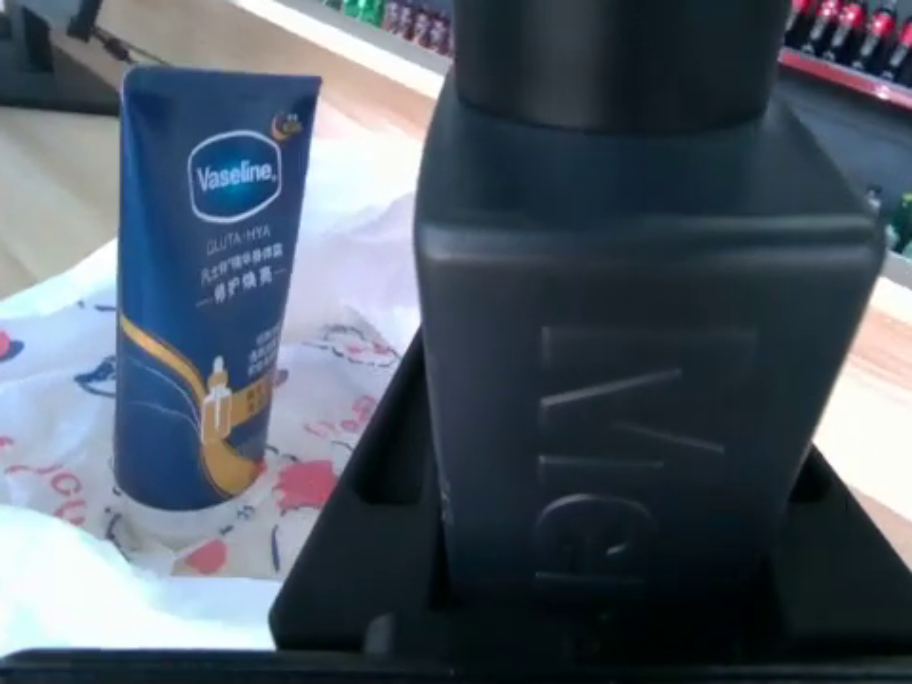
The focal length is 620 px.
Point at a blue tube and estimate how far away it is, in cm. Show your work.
Pixel: (213, 285)
Edge pixels: (118, 285), (287, 298)
Span in pixels = √((287 − 118)² + (298 − 285)²) = 169 px
Actual span ≈ 6.2 cm
Distance = focal length × actual span ÷ span in pixels = 620 × 6.2 ÷ 169 = 22.7 cm
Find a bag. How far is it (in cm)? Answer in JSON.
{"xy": [14, 398], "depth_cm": 23.8}
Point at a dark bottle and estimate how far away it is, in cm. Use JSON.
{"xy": [641, 325], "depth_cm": 5.1}
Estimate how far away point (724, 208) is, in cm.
4.9
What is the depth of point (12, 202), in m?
0.422
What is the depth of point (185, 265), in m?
0.203
